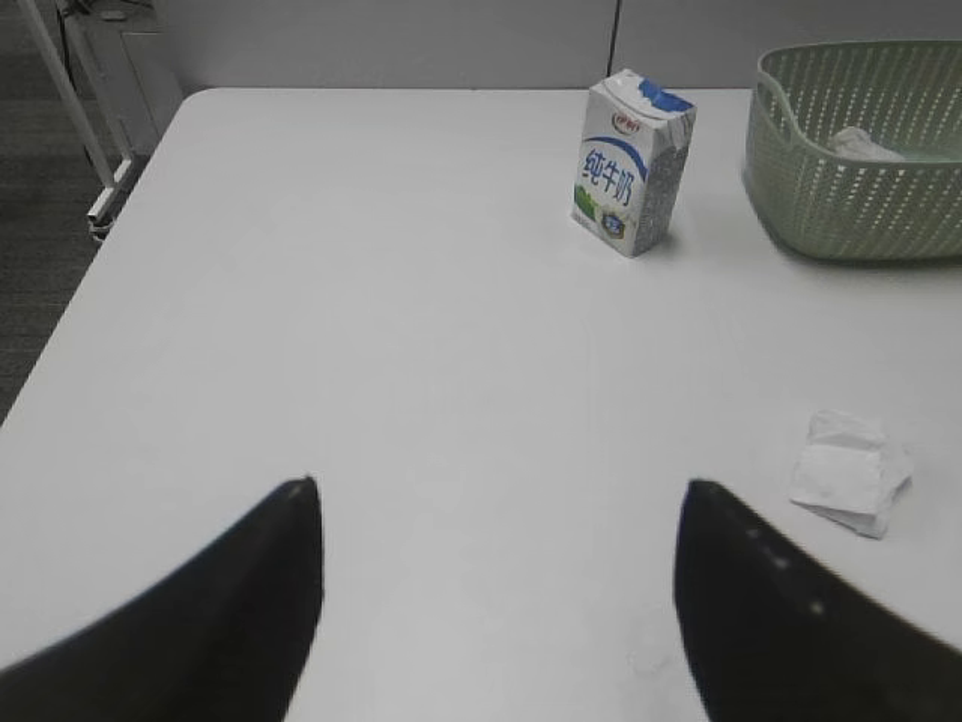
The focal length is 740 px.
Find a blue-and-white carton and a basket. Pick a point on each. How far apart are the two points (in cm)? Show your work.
Blue-and-white carton: at (636, 136), depth ~ 46.4 cm
Basket: at (827, 203), depth ~ 46.9 cm
Gap in the image plane ~ 12.8 cm
Depth gap = 46.9 - 46.4 = 0.5 cm
Straight-line distance = sqrt(gap in the image plane**2 + depth gap**2) = sqrt(12.8**2 + 0.5**2) = 12.8 cm
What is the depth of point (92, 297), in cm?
49.8
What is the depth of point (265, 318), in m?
0.48
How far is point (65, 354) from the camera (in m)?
0.46
